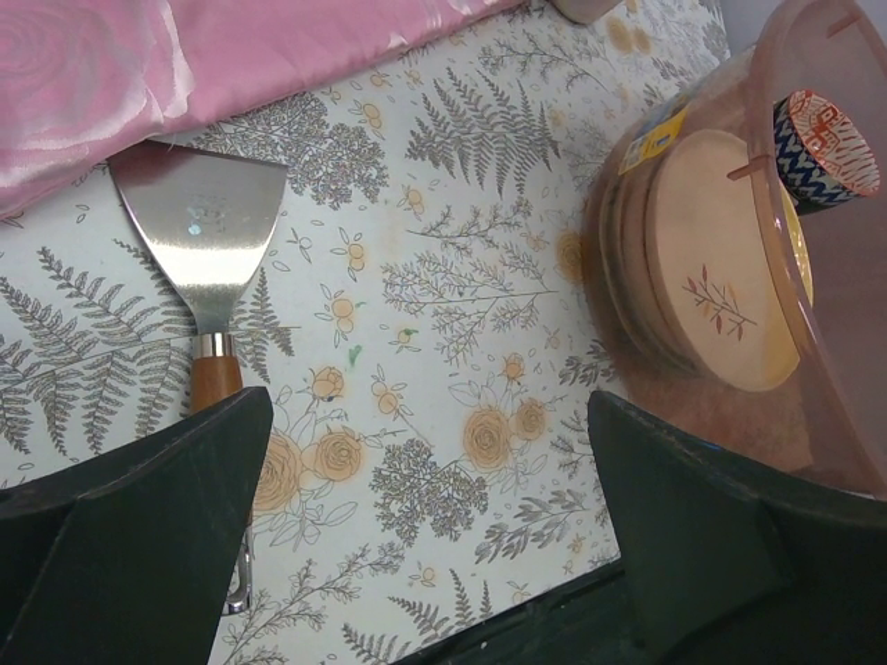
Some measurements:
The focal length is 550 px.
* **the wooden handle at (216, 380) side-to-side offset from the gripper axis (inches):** left by 3.8
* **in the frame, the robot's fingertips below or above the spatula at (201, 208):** below
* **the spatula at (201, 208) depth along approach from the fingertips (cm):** 14.0
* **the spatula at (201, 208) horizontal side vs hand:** left
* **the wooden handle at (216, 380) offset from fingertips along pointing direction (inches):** 2.4
